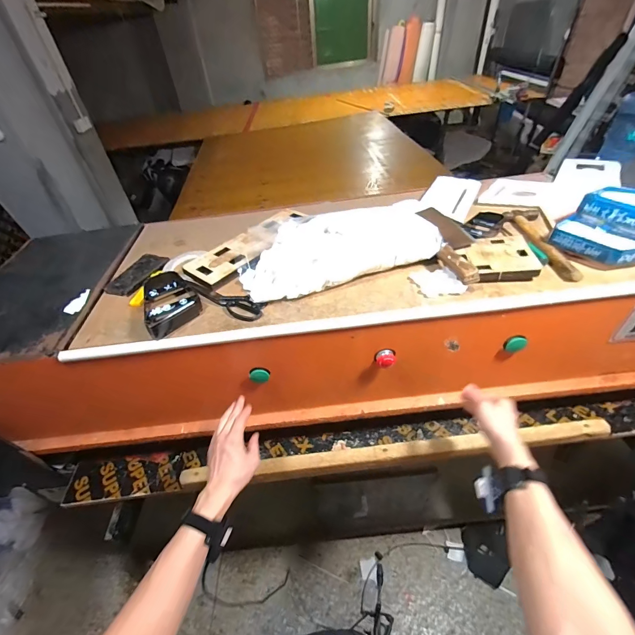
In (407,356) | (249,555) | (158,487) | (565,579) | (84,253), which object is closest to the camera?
(565,579)

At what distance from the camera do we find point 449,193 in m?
0.97

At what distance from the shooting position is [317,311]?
64.3cm

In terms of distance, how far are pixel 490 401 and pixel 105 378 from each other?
0.75m

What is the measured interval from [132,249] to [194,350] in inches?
17.01

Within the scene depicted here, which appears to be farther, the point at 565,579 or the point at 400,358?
the point at 400,358

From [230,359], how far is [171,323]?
0.438 ft

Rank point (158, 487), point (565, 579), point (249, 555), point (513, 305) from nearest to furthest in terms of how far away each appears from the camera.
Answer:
1. point (565, 579)
2. point (513, 305)
3. point (158, 487)
4. point (249, 555)

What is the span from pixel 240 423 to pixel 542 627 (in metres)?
0.48

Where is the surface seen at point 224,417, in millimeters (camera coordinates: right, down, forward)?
(-180, 195, 617)

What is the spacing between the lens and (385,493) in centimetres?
152.4

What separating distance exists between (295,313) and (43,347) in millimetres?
487

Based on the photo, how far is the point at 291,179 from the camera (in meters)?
2.36

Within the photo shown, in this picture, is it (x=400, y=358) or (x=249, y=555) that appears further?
(x=249, y=555)

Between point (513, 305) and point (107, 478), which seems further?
point (107, 478)

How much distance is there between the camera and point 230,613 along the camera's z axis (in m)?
1.25

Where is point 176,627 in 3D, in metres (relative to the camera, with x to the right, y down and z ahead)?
(-0.184, 0.405, 0.394)

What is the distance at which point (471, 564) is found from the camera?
1.37 meters

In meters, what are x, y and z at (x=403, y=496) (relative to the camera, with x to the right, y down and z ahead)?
(0.398, 0.842, 1.504)

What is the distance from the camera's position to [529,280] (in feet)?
2.17

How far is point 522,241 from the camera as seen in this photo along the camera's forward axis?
2.348 feet

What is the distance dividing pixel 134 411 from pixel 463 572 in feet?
4.85

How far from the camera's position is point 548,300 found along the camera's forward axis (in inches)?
24.36
